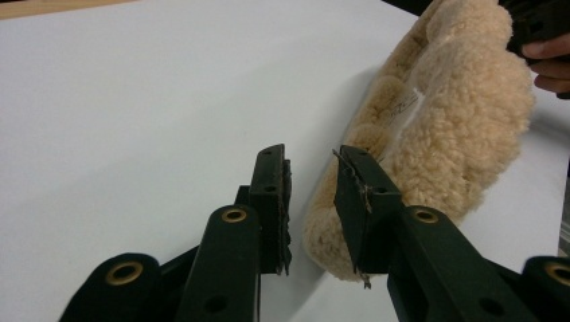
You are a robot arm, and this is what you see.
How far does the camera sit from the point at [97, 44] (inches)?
11.5 inches
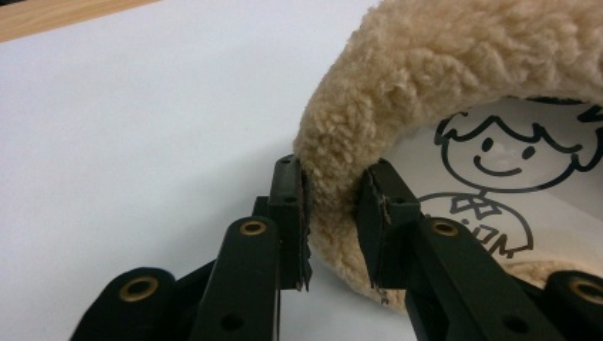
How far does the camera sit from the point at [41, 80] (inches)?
8.2 inches
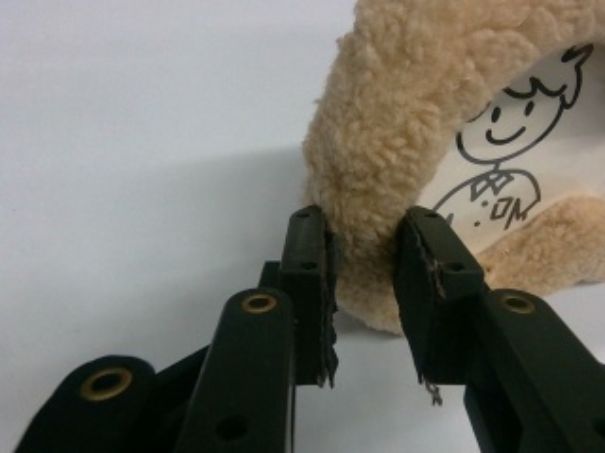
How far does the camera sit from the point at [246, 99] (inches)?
8.5 inches
